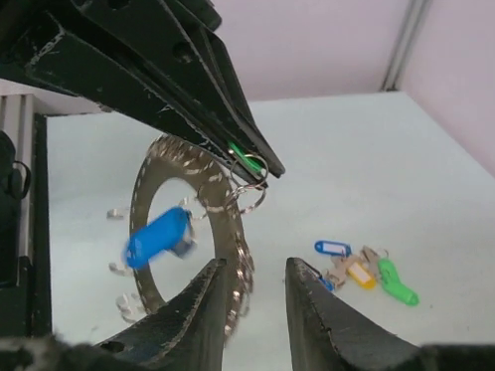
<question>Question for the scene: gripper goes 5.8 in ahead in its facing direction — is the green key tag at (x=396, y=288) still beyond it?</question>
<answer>Yes.</answer>
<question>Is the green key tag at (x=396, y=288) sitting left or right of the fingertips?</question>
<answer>Right.</answer>
